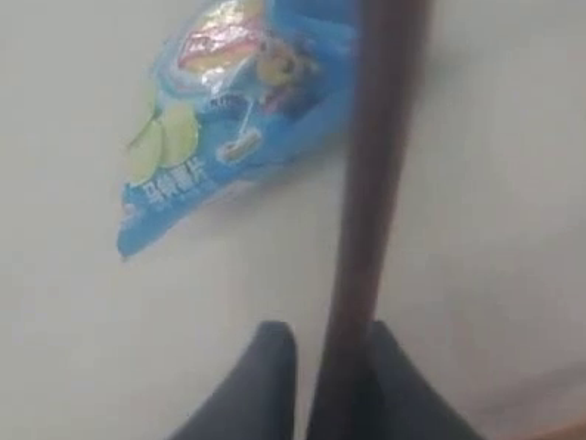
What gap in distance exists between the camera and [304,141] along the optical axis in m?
0.253

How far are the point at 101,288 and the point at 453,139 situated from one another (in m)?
0.187

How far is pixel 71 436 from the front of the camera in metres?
0.353

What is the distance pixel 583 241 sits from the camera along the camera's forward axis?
0.248 meters

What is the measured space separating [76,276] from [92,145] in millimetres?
68

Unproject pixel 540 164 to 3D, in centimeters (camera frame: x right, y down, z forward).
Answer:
(9.0, -2.0, 26.0)

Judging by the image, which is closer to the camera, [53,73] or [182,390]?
[182,390]

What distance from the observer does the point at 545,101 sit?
26.3cm

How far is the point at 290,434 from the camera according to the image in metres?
0.104

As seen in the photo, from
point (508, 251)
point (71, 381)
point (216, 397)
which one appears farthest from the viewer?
point (71, 381)

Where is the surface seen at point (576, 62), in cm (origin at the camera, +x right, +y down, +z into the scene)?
(10.3, -5.7, 25.9)

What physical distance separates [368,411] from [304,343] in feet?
0.657

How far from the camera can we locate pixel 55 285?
1.239 feet

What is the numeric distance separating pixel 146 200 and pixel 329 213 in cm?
7.7

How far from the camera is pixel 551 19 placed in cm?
26.7

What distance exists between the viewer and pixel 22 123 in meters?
0.415

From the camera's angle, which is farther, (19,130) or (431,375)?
(19,130)
